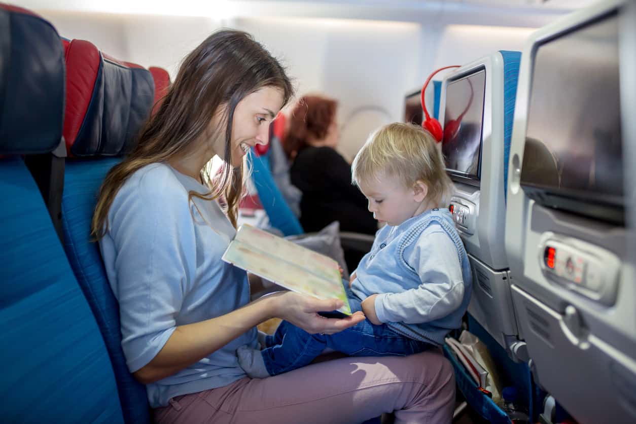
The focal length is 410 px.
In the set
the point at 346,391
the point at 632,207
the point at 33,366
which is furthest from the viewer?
the point at 346,391

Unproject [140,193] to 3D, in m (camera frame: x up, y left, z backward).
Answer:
(0.04, 0.38, -0.87)

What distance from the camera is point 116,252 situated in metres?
0.91

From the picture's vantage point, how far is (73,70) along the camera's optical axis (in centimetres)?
89

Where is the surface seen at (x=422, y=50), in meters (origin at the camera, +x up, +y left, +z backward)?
(1.62, -1.04, -4.09)

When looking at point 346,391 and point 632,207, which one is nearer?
point 632,207

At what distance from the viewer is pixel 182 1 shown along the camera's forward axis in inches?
143

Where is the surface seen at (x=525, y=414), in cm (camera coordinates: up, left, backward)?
(-55, -56, -110)

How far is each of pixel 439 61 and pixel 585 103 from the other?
383cm

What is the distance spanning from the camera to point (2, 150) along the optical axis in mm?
682

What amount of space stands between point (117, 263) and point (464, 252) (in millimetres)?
851

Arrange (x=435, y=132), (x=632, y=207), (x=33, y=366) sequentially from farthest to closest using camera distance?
(x=435, y=132)
(x=33, y=366)
(x=632, y=207)

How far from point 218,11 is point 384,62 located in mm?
1671

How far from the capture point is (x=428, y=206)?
1.20 m

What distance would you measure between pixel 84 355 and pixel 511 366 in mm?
1098

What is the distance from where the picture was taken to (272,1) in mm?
3605

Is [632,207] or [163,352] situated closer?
[632,207]

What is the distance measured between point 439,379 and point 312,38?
12.4ft

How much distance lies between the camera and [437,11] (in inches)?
148

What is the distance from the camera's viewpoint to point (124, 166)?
96cm

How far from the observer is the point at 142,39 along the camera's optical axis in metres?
4.02

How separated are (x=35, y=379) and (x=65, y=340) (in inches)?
3.2

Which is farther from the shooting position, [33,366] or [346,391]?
[346,391]
